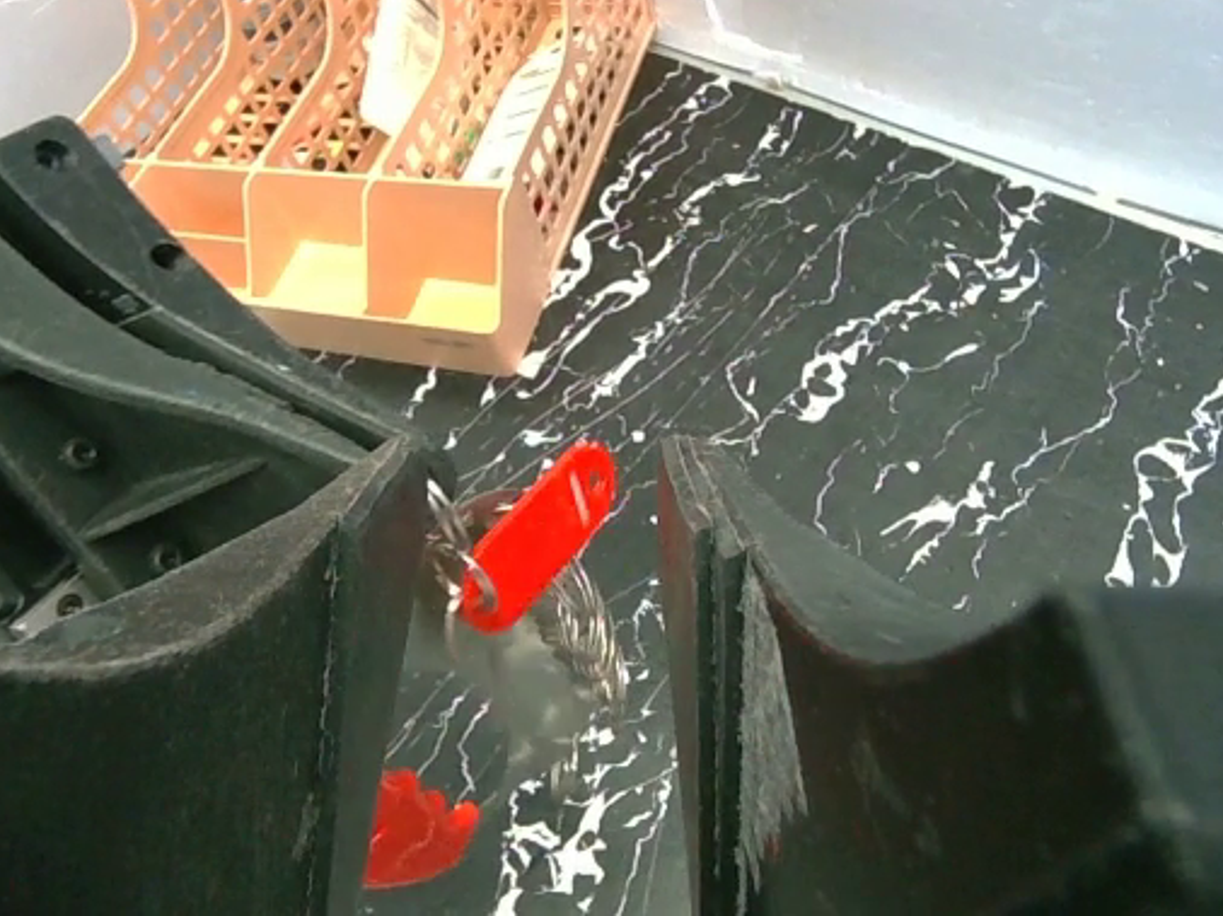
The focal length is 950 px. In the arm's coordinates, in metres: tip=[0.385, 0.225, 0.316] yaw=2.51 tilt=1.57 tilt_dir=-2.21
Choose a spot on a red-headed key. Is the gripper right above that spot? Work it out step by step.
Red-headed key: at (554, 518)
Going straight down, the gripper lands at: (722, 852)
Gap right in the picture ≈ -0.007 m
Gap up in the picture ≈ 0.012 m
Picture right, in the arm's axes = (cos(yaw), sin(yaw)) = (cos(2.51), sin(2.51)) = (-0.807, 0.590)
Picture up, in the arm's axes = (-sin(yaw), cos(yaw)) = (-0.590, -0.807)
Move = gap right × picture right + gap up × picture up = -0.007 × (-0.807, 0.590) + 0.012 × (-0.590, -0.807) = (-0.001, -0.014) m
Target = tip + move = (0.385, 0.225) + (-0.001, -0.014) = (0.384, 0.211) m
Distance to move = √((-0.001)² + (-0.014)²) = 0.014 m
Lined up (within 0.02 m)? 0.014 < 0.02, so yes
